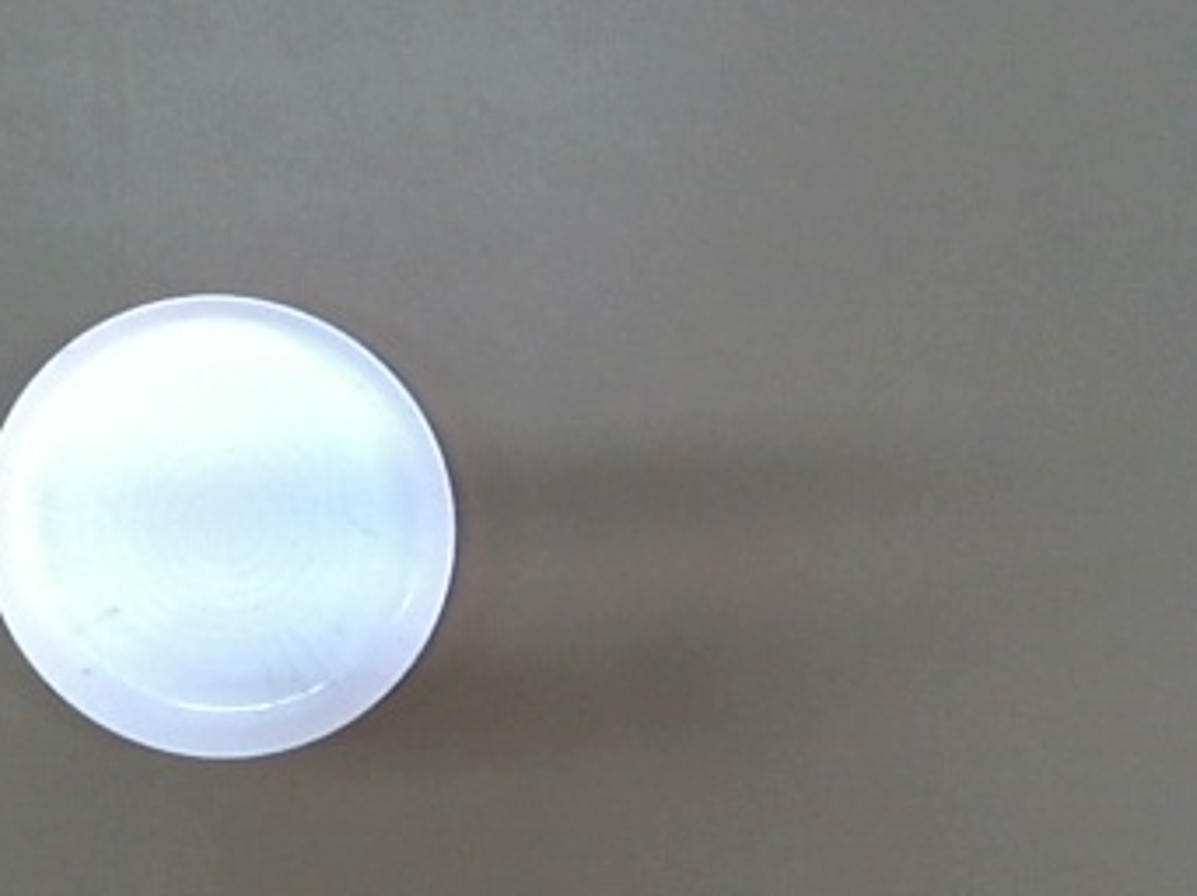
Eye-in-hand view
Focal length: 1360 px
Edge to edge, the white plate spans 18 cm.
